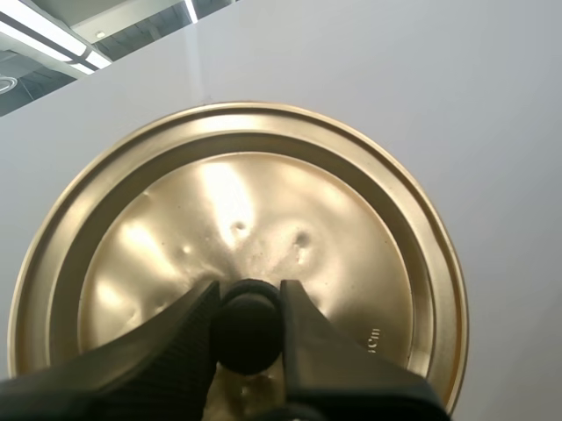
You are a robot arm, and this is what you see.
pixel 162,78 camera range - 15.9 inches
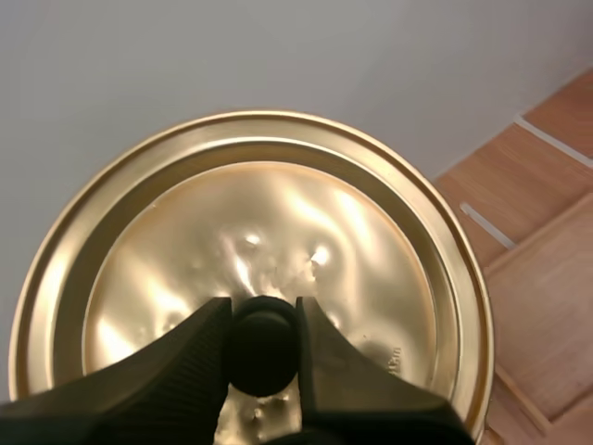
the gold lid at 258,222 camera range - 6.0 inches
